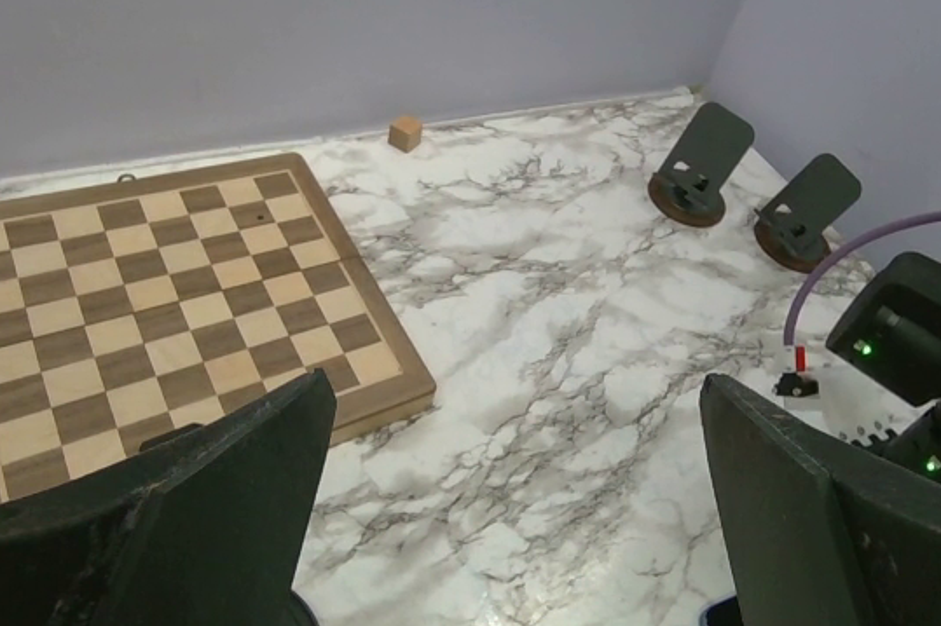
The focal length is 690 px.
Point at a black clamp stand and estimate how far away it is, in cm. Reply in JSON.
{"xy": [685, 189], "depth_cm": 74.2}
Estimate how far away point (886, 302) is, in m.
0.365
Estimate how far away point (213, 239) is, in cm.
55.2
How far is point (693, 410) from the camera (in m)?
0.598
